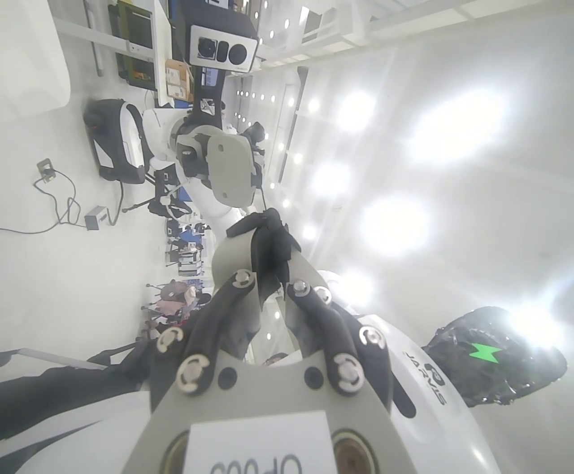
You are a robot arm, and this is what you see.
How far from the camera would you say the surface at 98,452 is, in metres? 0.22 m.
Please estimate how far the surface at 71,220 lies from the surface at 176,204. I need it in metres. 1.55 m.
If you stretched a string from the surface at 98,452 straight to the surface at 395,39, how long would it be, in metres? 5.92 m.
